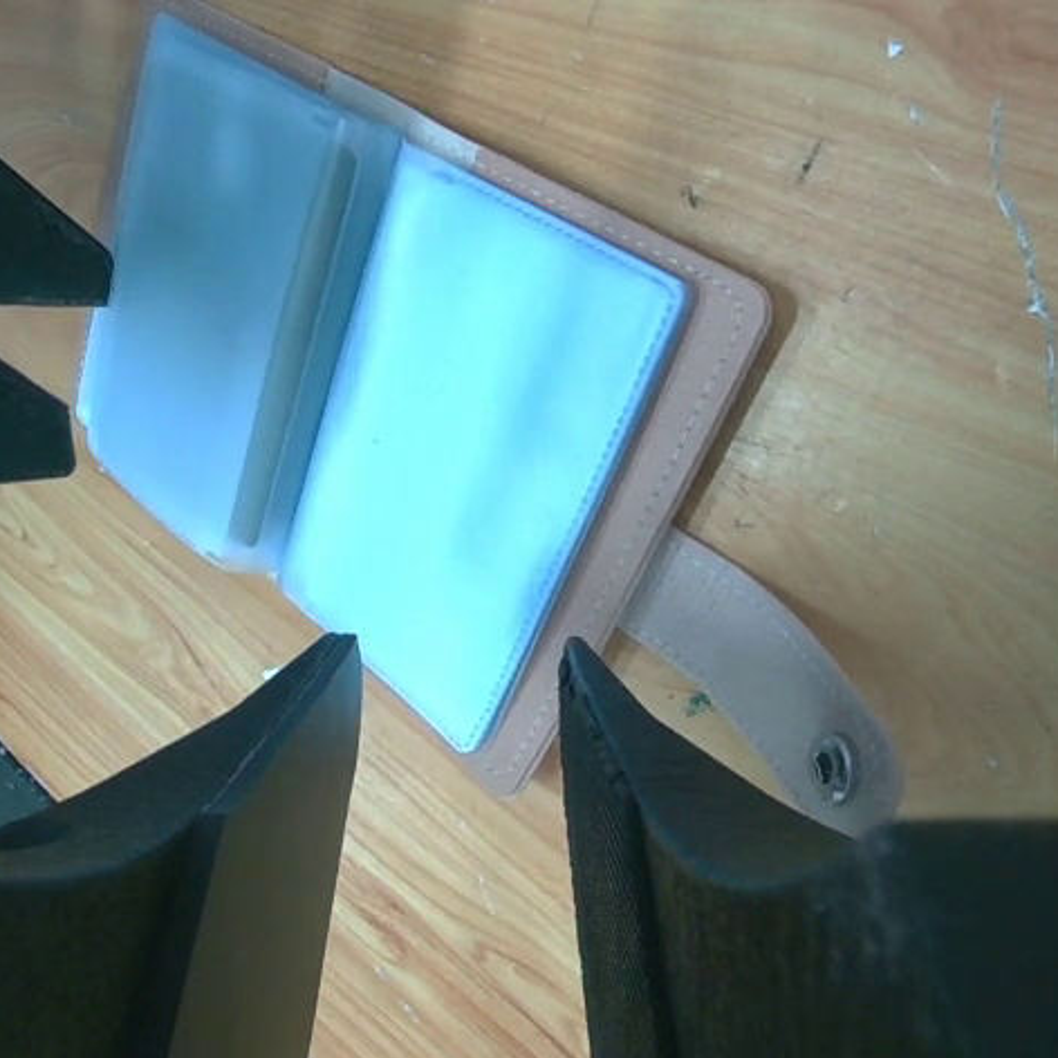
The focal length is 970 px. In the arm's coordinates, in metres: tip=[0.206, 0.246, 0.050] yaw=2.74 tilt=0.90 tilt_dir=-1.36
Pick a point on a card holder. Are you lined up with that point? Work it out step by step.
Card holder: pixel (415, 368)
Going straight down, the gripper lands at: (558, 616)
Gap right in the image ≈ -0.030 m
Gap up in the image ≈ 0.044 m
Image right, in the arm's axes = (cos(yaw), sin(yaw)) = (cos(2.74), sin(2.74)) = (-0.920, 0.391)
Image up, in the arm's axes = (-sin(yaw), cos(yaw)) = (-0.391, -0.920)
Move = gap right × image right + gap up × image up = -0.030 × (-0.920, 0.391) + 0.044 × (-0.391, -0.920) = (0.010, -0.052) m
New position = tip + move = (0.206, 0.246) + (0.010, -0.052) = (0.216, 0.194) m
Distance to move = √(0.010² + (-0.052)²) = 0.053 m
Lined up (within 0.02 m)? 0.053 ≥ 0.02, so no
